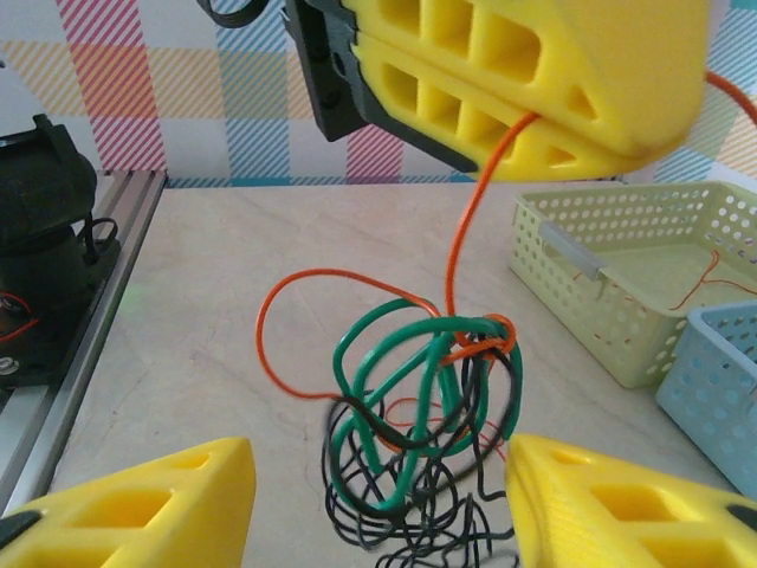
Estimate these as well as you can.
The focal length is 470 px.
Input: Panning which way, left or right, would be sensible if you want the blue basket at (707, 391) centred in the shot?
Output: right
Input: If this photo were printed on thin paper, held up to a light and viewed from the back, on which side would the blue basket at (707, 391) be: left or right?
Output: left
